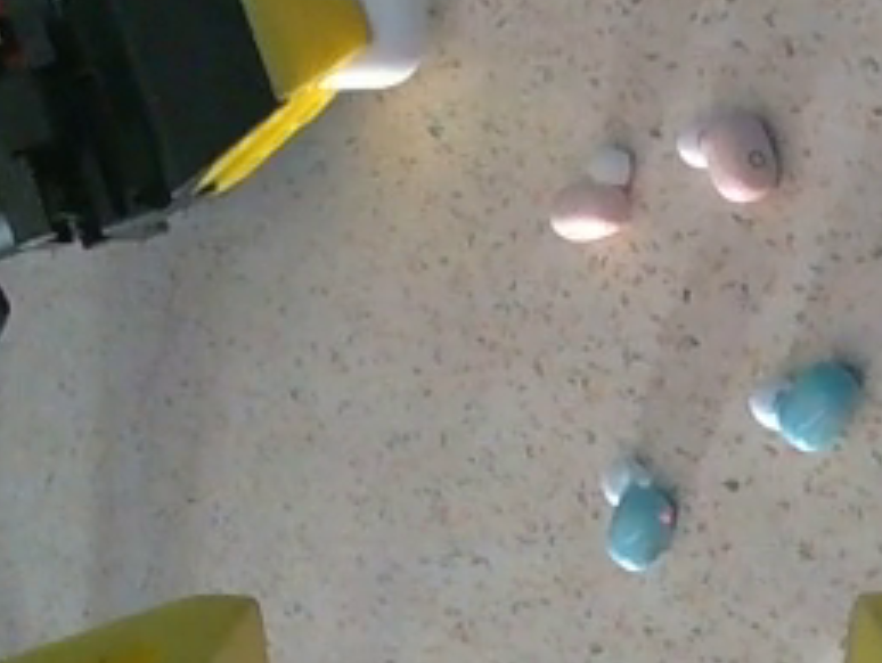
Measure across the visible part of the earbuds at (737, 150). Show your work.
Physical size ≈ 2.4 cm
Edge pixels: (704, 117), (774, 187)
Size in pixels = √((774 - 704)² + (187 - 117)²) = 99 px
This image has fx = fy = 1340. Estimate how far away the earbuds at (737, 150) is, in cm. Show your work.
Depth = focal length · physical size / size in pixels = 1340 · 2.4 / 99 = 32.5 cm
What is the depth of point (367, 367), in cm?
42.7
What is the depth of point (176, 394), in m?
0.50
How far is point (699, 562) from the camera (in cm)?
34.1
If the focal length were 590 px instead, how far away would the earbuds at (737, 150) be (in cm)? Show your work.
Depth = focal length · physical size / size in pixels = 590 · 2.4 / 99 = 14.3 cm
